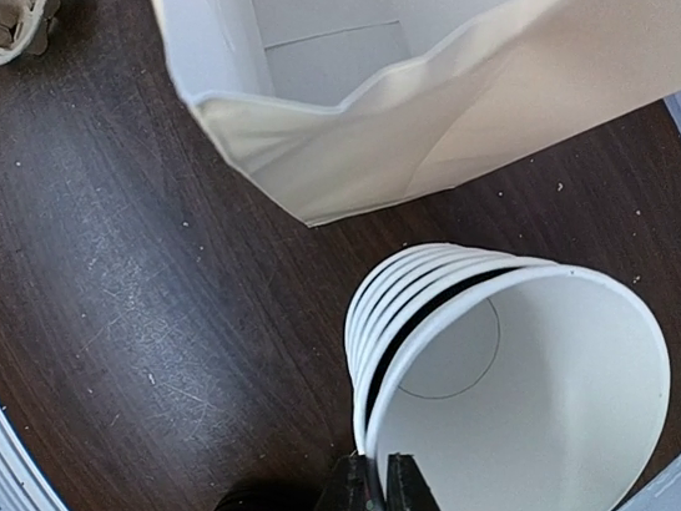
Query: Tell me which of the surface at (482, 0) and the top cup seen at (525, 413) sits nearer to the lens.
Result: The top cup seen at (525, 413)
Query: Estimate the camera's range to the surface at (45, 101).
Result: 11.6 inches
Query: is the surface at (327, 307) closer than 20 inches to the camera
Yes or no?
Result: Yes
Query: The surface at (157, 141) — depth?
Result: 11.8 inches
